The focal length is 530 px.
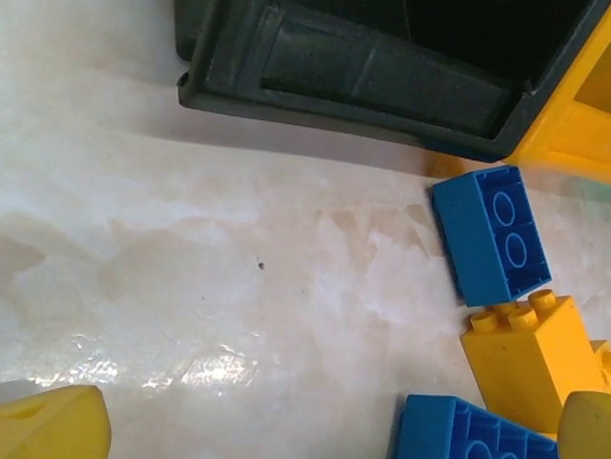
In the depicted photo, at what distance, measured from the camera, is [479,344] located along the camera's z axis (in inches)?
7.47

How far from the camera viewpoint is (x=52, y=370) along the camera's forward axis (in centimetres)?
11.5

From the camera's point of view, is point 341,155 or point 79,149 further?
point 341,155

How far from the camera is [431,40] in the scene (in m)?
0.20

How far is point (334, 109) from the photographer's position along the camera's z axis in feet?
0.44

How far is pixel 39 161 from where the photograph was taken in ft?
0.40

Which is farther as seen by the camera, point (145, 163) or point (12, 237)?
point (145, 163)

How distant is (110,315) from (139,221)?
24 mm

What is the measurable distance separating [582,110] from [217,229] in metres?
0.14

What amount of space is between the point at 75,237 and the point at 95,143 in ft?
0.08

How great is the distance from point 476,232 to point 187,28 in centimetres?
11.6

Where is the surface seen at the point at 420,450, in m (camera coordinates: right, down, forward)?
(0.034, 0.065, 0.153)

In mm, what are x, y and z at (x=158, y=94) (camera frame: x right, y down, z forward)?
(-40, -37, 144)

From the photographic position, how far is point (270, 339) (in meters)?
0.15

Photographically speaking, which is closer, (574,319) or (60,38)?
(60,38)

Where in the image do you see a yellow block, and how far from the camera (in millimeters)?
(539, 347), 173 millimeters

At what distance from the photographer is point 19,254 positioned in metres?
0.12

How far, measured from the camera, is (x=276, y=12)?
11.1cm
